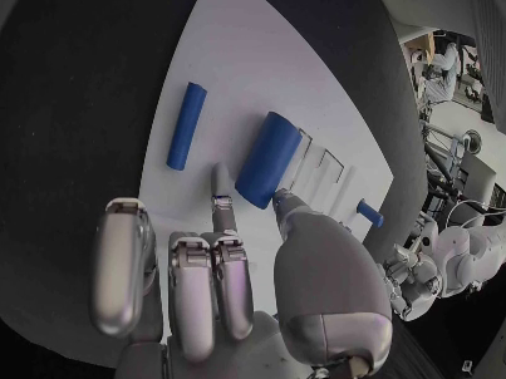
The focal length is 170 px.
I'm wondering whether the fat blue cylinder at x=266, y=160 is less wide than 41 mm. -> Yep.
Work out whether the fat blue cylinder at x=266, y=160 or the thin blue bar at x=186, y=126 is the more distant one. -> The fat blue cylinder lies farther out.
